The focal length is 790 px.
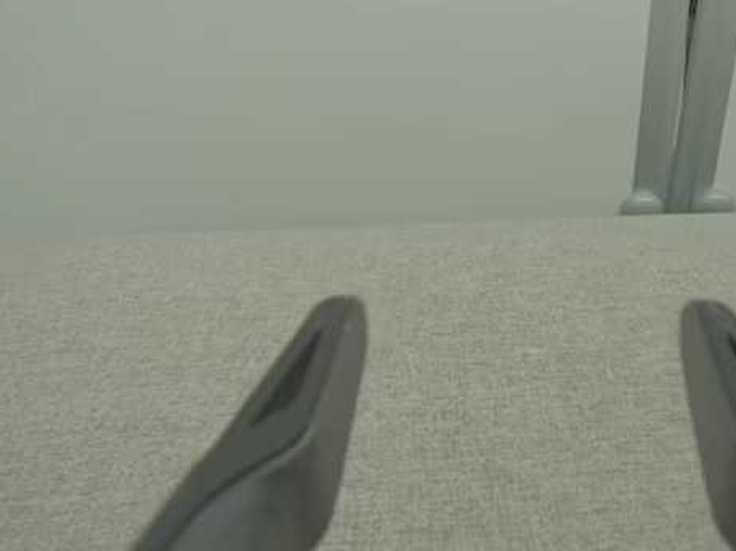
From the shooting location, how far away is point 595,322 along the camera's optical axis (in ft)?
0.957

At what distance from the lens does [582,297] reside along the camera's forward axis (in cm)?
31.1

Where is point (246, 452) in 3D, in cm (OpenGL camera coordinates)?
(-1.1, -1.7, -7.9)

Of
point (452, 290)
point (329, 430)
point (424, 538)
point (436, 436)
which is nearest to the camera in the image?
point (329, 430)

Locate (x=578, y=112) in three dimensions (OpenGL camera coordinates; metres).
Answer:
(0.177, 0.138, -0.642)

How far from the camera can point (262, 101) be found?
2.166 feet

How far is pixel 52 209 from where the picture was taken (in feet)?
2.387

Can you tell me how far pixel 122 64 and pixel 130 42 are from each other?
20 mm

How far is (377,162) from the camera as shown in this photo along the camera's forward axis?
0.681m

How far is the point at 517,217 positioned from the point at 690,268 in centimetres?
37.6

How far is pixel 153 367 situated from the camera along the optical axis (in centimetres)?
29.9

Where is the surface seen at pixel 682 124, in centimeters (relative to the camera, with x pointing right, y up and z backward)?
(27.0, 13.1, -64.2)

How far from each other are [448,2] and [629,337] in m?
0.400

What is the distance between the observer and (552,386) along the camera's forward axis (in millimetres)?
262

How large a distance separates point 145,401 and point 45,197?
1.628 ft

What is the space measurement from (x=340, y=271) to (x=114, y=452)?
0.126 meters

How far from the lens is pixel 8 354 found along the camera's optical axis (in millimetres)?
317

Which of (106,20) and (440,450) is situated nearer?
(440,450)

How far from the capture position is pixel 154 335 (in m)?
0.317

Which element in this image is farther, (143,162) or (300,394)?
(143,162)

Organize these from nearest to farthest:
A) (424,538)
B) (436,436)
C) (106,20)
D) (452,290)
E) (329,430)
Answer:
1. (329,430)
2. (424,538)
3. (436,436)
4. (452,290)
5. (106,20)

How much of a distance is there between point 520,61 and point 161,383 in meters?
0.441

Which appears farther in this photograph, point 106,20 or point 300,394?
point 106,20
